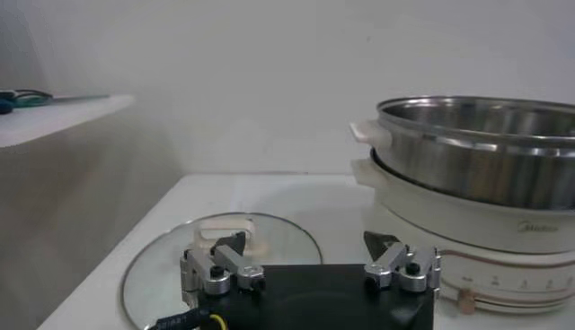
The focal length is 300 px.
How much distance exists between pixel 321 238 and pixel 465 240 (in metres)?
0.23

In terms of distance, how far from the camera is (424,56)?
658 millimetres

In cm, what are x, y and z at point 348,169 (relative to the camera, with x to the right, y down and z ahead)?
(14.8, 0.5, 75.9)

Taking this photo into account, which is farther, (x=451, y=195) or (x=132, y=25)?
(x=132, y=25)

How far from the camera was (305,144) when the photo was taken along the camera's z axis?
2.422 feet

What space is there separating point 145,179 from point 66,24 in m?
0.39

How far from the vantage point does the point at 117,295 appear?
0.39 meters

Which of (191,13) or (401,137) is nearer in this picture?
(401,137)

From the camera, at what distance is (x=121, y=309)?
14.30 inches

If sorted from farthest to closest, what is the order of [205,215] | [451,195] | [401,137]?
[205,215] > [401,137] > [451,195]

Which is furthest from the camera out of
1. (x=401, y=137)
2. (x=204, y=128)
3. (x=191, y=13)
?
(x=204, y=128)

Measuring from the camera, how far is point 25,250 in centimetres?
86.7

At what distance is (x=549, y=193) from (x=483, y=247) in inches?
3.23

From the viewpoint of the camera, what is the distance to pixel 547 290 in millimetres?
314

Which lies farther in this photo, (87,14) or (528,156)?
(87,14)

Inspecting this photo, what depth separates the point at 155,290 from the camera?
0.39 meters

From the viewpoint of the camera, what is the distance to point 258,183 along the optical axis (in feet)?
2.35

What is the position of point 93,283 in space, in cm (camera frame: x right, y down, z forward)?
(-27.2, 16.0, 40.4)

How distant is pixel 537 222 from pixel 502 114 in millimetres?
265

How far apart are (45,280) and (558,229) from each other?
1234 mm

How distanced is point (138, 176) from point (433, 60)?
780 millimetres

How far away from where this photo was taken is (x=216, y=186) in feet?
2.28

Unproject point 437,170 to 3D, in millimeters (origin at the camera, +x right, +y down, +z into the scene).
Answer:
(159, 3, 319)
